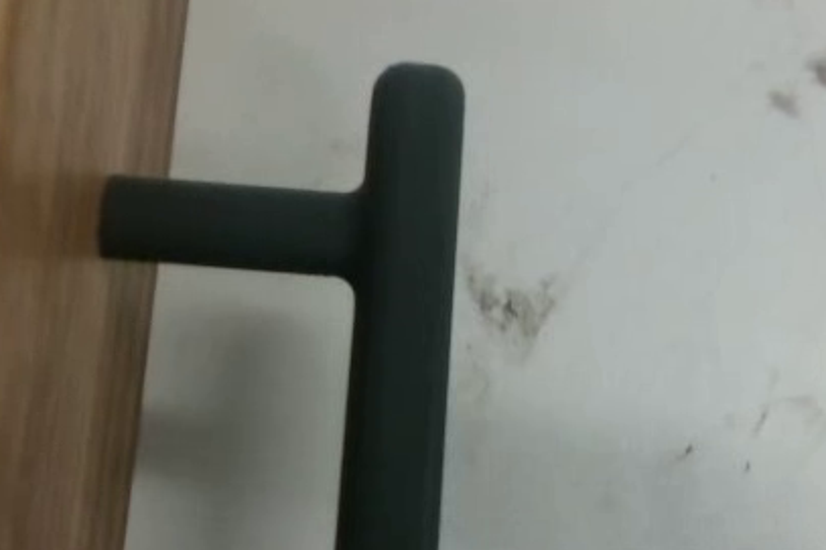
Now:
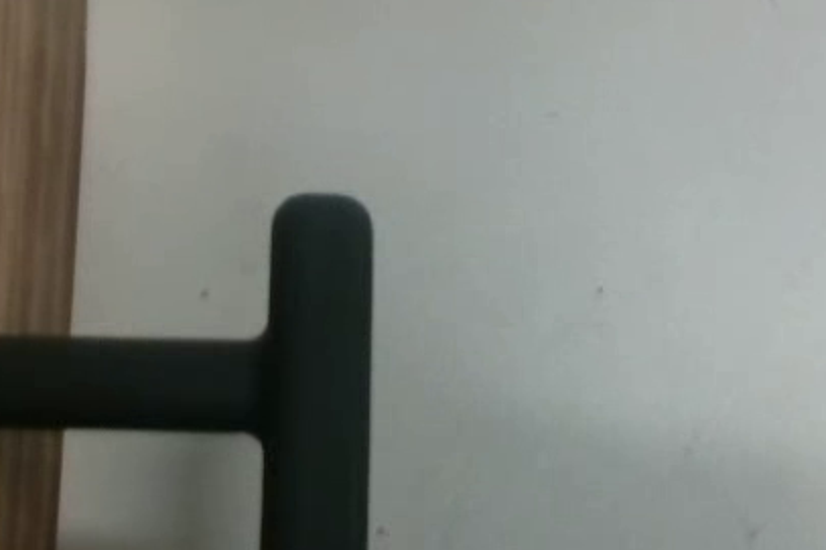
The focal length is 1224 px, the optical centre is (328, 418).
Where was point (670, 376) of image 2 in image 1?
out of view
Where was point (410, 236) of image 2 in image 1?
out of view
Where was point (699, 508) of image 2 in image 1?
out of view
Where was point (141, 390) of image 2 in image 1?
moved
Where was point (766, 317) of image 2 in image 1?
out of view
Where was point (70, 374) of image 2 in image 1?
moved
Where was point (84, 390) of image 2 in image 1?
moved
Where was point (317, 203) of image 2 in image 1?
moved
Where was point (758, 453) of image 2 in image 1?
out of view
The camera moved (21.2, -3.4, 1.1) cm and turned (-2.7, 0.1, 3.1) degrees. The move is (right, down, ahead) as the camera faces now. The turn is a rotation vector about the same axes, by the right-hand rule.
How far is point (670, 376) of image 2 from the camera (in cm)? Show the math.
Match in image 1: out of view, so can't triangulate
Depth by eye: about 24.1 cm
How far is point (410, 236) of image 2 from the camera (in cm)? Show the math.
Match in image 1: out of view, so can't triangulate
Depth by eye: about 24.7 cm
